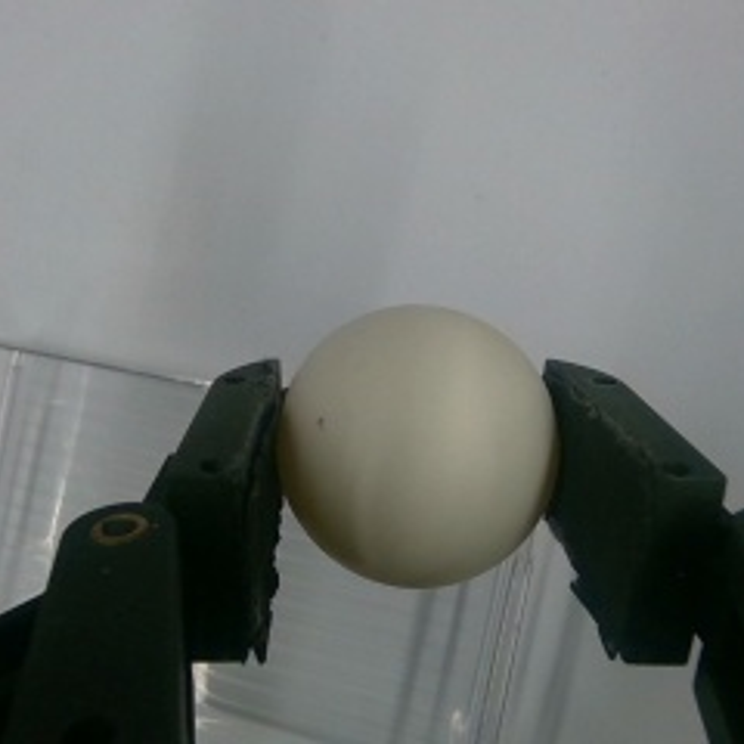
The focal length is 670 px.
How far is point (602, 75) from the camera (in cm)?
28.4
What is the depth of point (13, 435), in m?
0.334
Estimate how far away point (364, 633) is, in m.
0.299
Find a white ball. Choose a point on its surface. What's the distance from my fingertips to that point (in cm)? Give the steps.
Where the fingertips would meet: at (414, 410), depth ≈ 11.2 cm
White ball: at (420, 441), depth ≈ 7.1 cm
Ahead = object depth - fingertip depth = 7.1 - 11.2 = -4.1 cm
Right of the fingertips ≈ -0.3 cm
Down from the fingertips ≈ 0.1 cm
Distance = √(ahead² + right² + down²) = √((-4.1)² + (-0.3)² + 0.1²) = 4.1 cm
